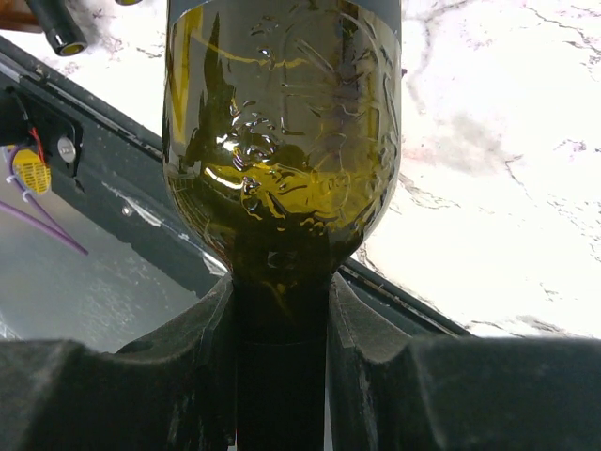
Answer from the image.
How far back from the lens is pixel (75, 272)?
514 millimeters
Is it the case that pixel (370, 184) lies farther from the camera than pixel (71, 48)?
No
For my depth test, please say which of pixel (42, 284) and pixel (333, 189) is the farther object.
Pixel (42, 284)
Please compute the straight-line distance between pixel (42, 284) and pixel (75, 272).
110 millimeters
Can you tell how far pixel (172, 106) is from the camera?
102 millimeters
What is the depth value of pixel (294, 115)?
90 millimeters
